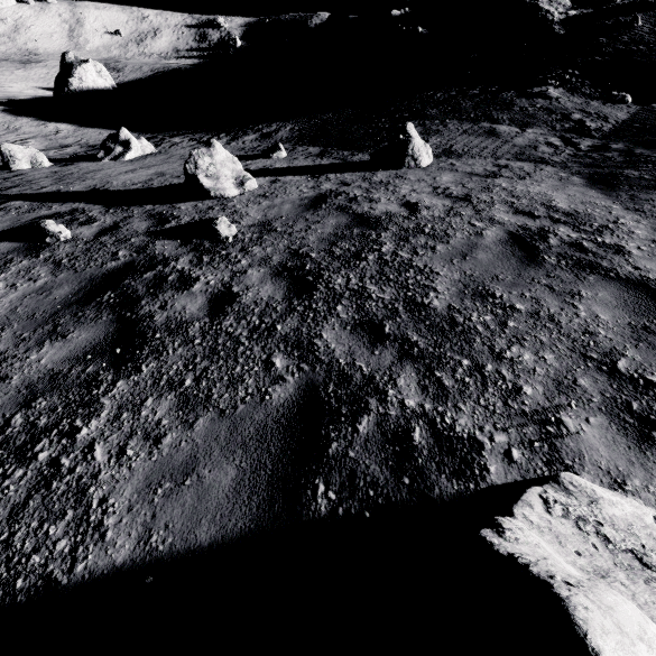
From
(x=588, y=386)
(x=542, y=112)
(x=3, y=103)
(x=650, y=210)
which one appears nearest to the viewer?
(x=588, y=386)

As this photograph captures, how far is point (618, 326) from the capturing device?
346cm

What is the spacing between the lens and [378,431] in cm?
280

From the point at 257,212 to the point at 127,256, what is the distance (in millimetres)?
2525

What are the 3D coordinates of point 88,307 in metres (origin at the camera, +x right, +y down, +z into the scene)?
(-3.09, -0.26, 4.67)

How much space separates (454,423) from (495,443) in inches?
12.1

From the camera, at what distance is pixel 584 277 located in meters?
4.18

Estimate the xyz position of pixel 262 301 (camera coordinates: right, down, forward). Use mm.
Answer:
(-805, -335, 4482)

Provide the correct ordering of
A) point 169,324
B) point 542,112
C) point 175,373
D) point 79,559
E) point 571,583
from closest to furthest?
point 571,583
point 79,559
point 175,373
point 169,324
point 542,112

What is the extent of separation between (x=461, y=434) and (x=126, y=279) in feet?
16.0

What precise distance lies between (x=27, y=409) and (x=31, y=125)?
31.5 meters

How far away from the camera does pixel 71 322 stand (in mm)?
4439

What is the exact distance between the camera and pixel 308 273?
4.93 meters

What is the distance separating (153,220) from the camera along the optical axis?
7.27 meters

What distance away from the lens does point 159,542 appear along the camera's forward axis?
234 cm

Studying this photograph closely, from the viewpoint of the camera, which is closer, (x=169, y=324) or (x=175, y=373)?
(x=175, y=373)

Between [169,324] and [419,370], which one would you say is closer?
[419,370]

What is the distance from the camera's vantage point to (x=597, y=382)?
116 inches

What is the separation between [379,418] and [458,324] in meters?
1.46

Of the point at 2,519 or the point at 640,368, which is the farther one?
the point at 640,368

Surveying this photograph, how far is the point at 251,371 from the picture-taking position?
3.49 metres

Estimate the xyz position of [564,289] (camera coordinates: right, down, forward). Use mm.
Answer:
(2684, -431, 4017)

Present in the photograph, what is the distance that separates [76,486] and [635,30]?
99.0 ft
